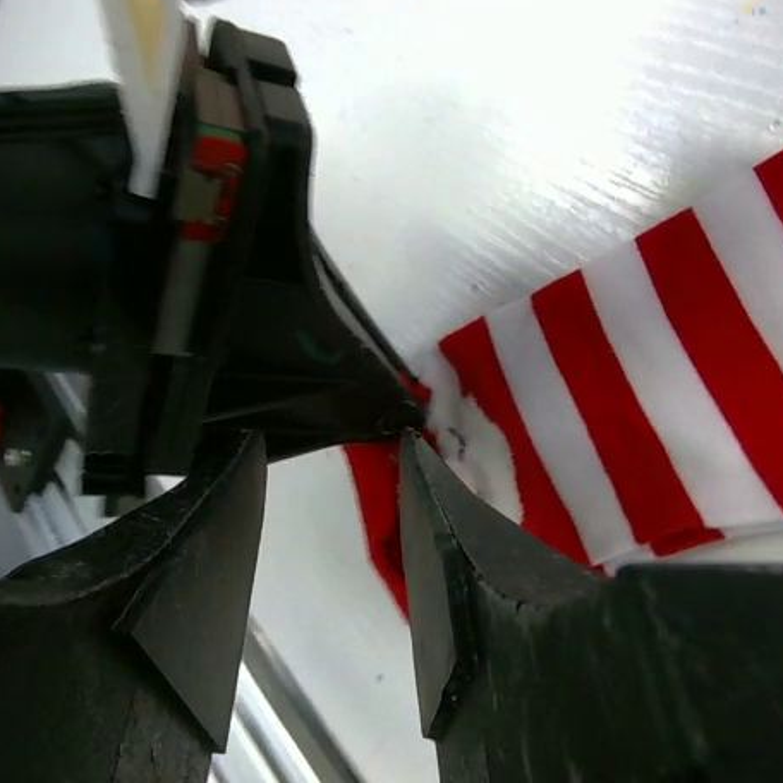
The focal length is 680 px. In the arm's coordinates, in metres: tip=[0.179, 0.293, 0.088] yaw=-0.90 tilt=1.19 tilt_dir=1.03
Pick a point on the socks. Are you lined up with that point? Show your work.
Socks: pixel (649, 388)
Where the gripper would land if it went straight down: (507, 463)
Offset right in the image: about 0.043 m
Offset up in the image: about 0.018 m
Image right, in the arm's axes = (cos(yaw), sin(yaw)) = (cos(-0.90), sin(-0.90)) = (0.622, -0.783)
Image up, in the arm's axes = (-sin(yaw), cos(yaw)) = (0.783, 0.622)
Move = offset right * image right + offset up * image up = 0.043 * (0.622, -0.783) + 0.018 * (0.783, 0.622) = (0.041, -0.022) m
Goal = tip + move = (0.179, 0.293) + (0.041, -0.022) = (0.220, 0.271) m
Distance to move = sqrt(0.041^2 + (-0.022)^2) = 0.047 m
Lined up (within 0.02 m)? 0.047 >= 0.02, so no
